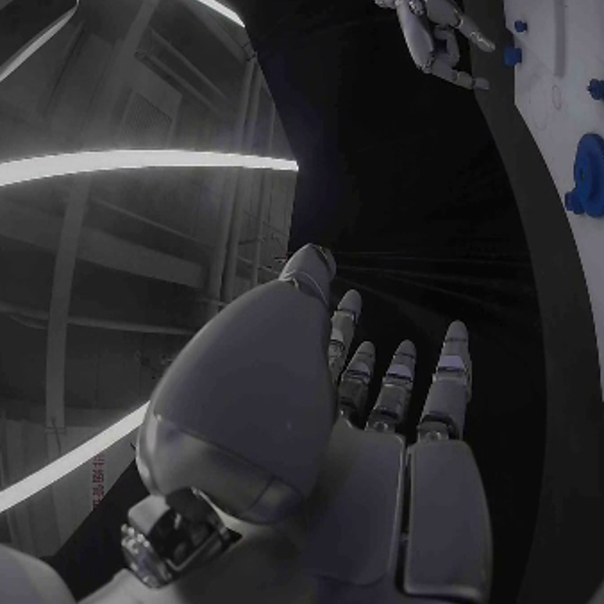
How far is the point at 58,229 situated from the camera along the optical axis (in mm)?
1181

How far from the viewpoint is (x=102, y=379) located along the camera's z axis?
1784mm

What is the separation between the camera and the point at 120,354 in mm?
1912

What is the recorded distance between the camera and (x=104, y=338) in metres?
1.782

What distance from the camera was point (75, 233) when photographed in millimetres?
1211

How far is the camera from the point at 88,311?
5.236 feet

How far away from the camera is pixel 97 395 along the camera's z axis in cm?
174.7

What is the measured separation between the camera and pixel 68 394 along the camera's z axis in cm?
151.7
